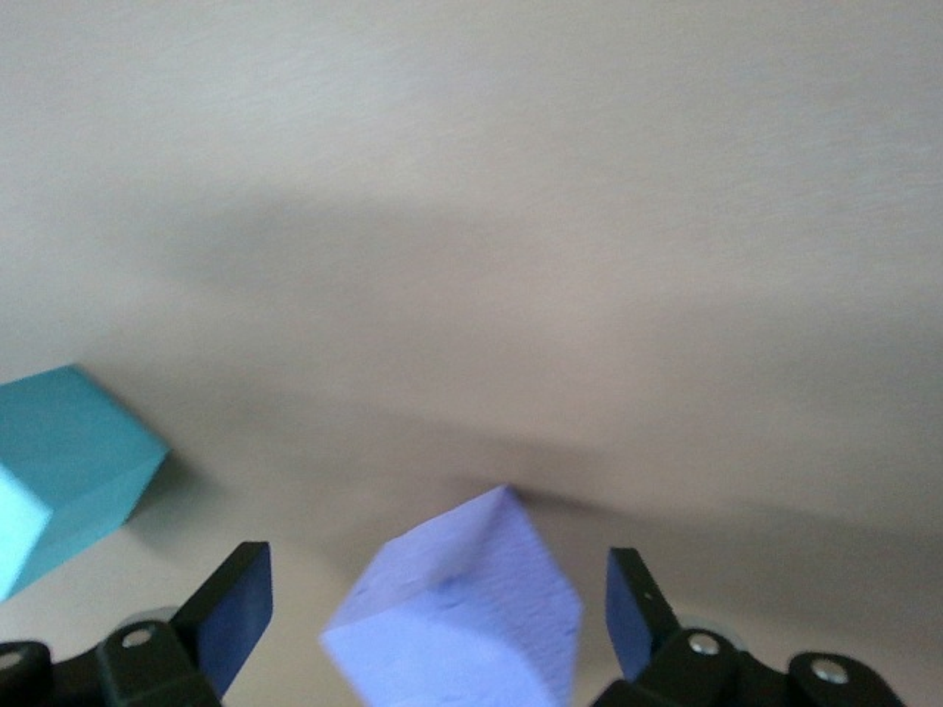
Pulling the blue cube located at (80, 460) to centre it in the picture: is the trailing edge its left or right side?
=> Left.
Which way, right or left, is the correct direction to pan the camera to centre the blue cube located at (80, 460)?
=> Left.
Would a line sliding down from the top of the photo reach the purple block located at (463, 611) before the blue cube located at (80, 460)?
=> No.
